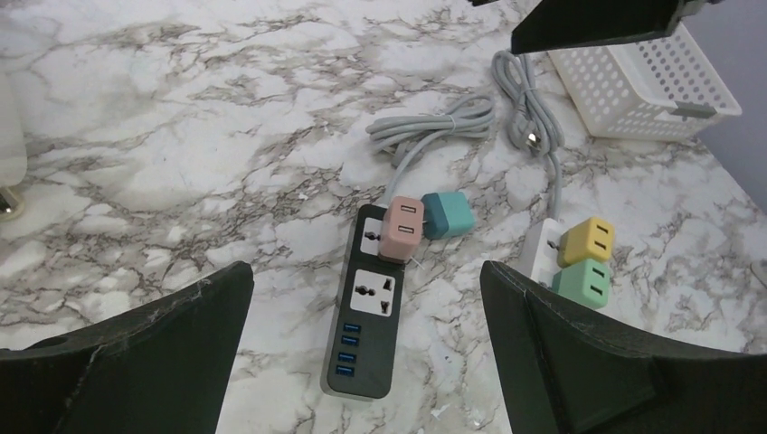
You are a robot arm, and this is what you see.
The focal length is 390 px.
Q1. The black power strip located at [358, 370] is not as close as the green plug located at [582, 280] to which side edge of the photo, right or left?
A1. right

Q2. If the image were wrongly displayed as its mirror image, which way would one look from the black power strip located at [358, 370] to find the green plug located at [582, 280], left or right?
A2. left

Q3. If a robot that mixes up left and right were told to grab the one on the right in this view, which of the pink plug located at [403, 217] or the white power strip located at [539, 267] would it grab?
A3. the pink plug

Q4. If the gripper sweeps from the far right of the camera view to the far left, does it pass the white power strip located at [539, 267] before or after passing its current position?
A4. before

